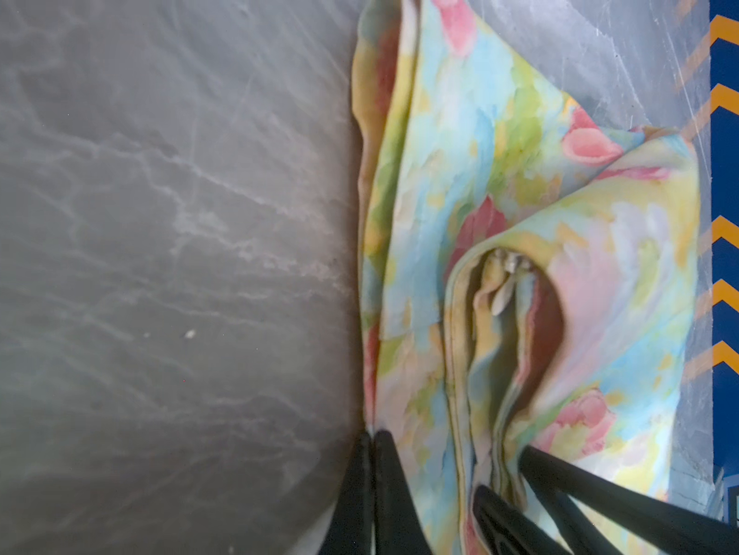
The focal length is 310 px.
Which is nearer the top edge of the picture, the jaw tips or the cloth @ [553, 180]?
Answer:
The cloth @ [553, 180].
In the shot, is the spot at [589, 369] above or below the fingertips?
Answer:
Above.
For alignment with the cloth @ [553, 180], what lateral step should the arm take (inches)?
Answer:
Right by 2.7 inches.
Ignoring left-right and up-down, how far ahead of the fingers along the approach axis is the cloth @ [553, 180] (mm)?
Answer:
56 millimeters.
